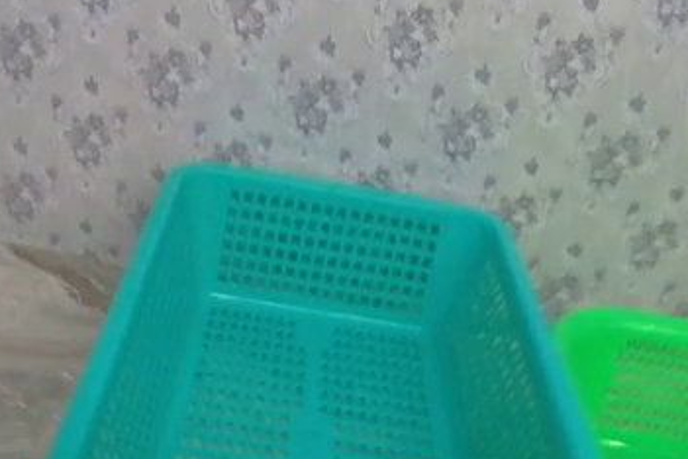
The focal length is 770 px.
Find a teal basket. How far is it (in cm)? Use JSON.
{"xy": [324, 444], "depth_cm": 50.1}
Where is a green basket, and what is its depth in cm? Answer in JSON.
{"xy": [685, 397], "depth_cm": 55.3}
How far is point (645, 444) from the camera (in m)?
0.540
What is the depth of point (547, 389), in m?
0.430
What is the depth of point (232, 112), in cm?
59.6
